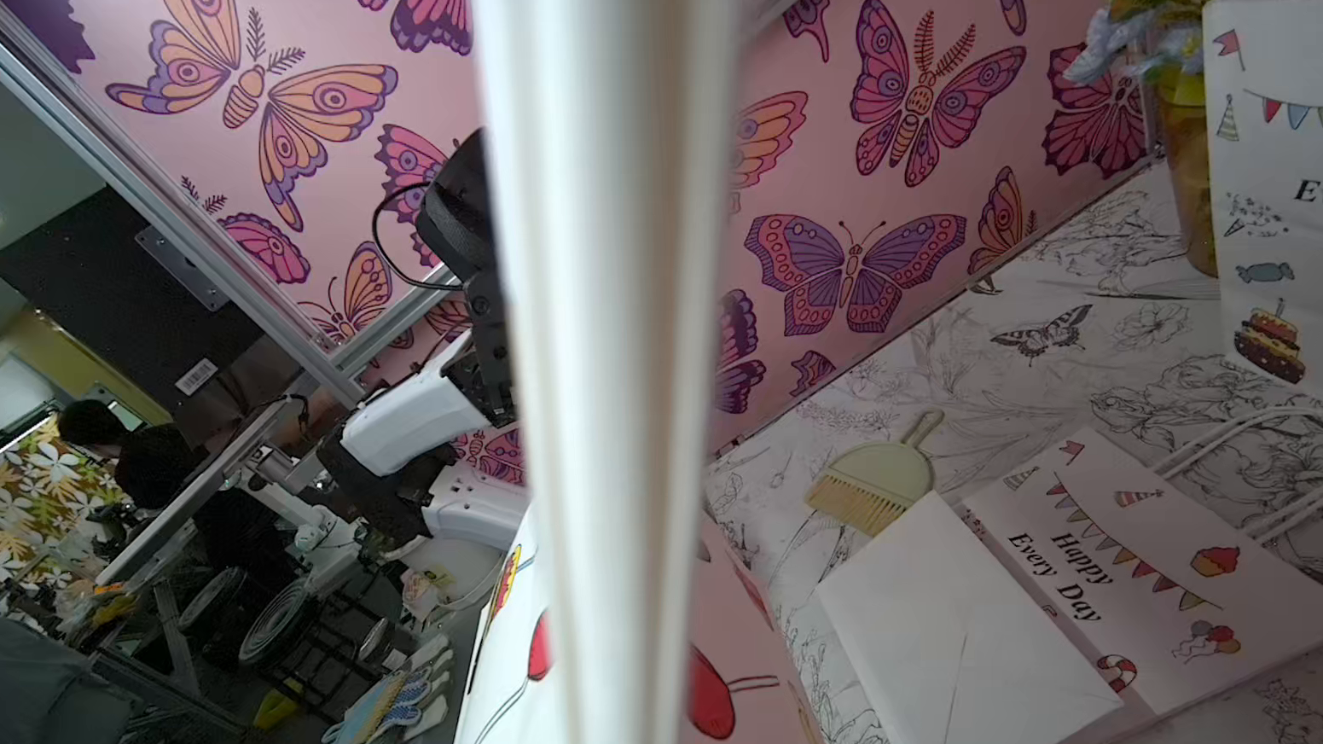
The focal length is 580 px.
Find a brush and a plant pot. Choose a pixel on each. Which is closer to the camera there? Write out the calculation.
Brush: at (878, 477), depth ≈ 61.2 cm
Plant pot: at (1179, 118), depth ≈ 47.3 cm
Compare the depths: 47.3 < 61.2
Answer: plant pot
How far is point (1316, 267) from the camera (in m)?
0.364
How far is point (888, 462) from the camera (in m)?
0.618
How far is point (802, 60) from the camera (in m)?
0.651
